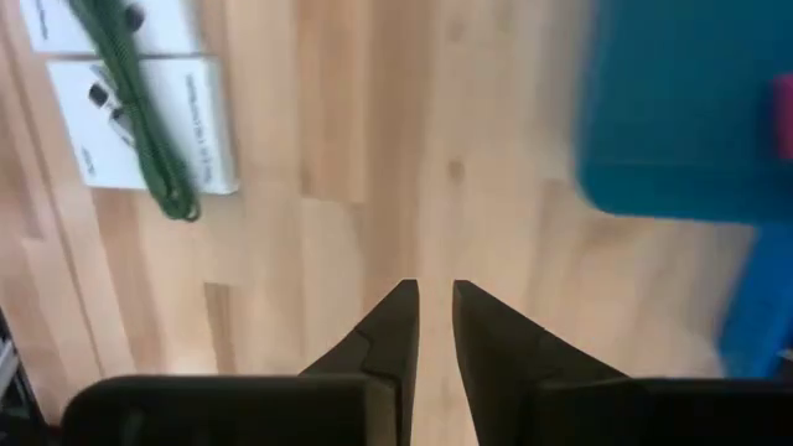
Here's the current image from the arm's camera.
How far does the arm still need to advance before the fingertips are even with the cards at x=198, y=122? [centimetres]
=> 16.3cm
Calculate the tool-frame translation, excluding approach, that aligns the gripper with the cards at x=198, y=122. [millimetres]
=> 136mm to the left; 28mm up
